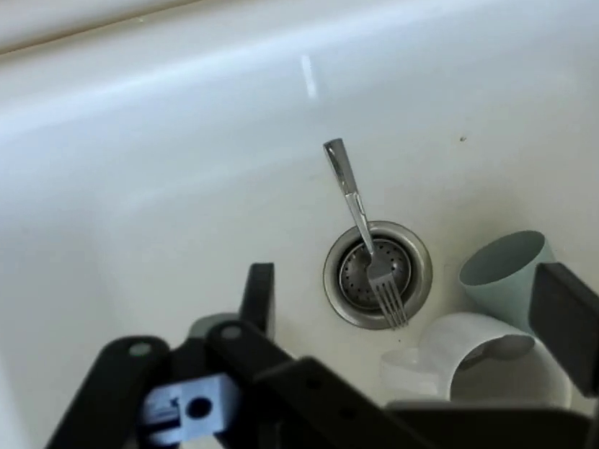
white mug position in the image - x=432, y=352
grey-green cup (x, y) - x=501, y=269
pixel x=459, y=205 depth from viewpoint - 21 inches
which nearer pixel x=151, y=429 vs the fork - Pixel x=151, y=429
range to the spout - Not visible
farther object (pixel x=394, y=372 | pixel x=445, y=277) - Pixel x=445, y=277
